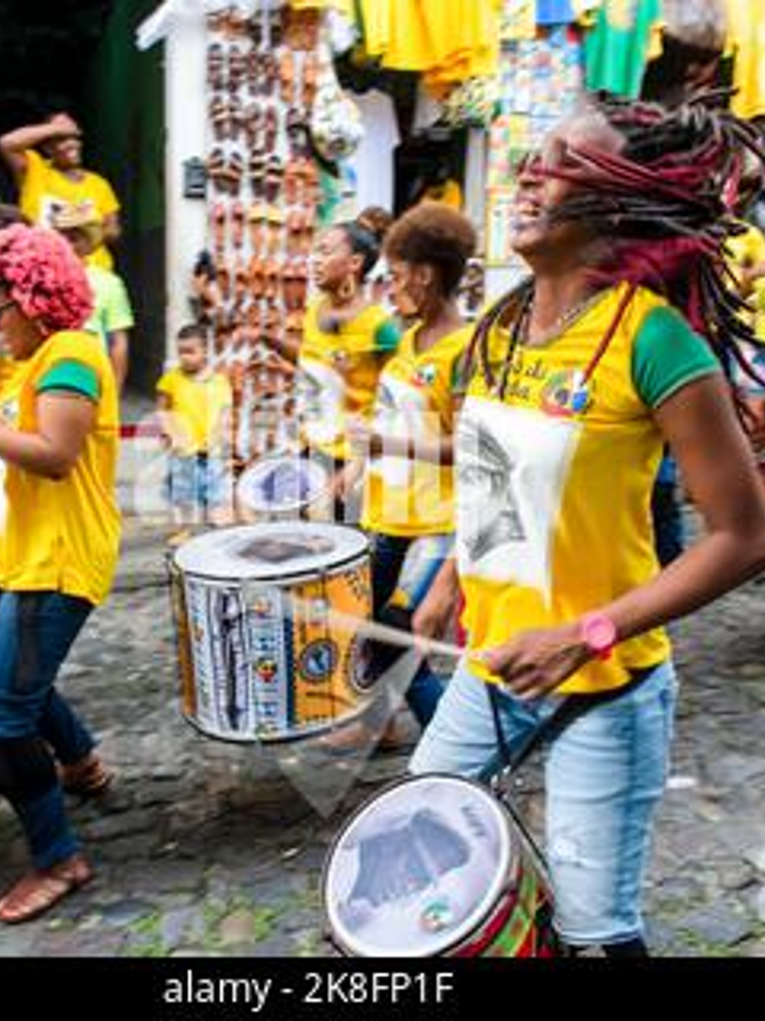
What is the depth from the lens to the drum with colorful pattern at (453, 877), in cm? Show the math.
Opposite edges: (323, 880), (548, 880)
Real size across the view ~ 33.4 cm
Apparent size = 548 - 323 = 225 px
Focal length ~ 1200 px
Depth = focal length * real size / apparent size = 1200 * 33.4 / 225 = 178.1 cm
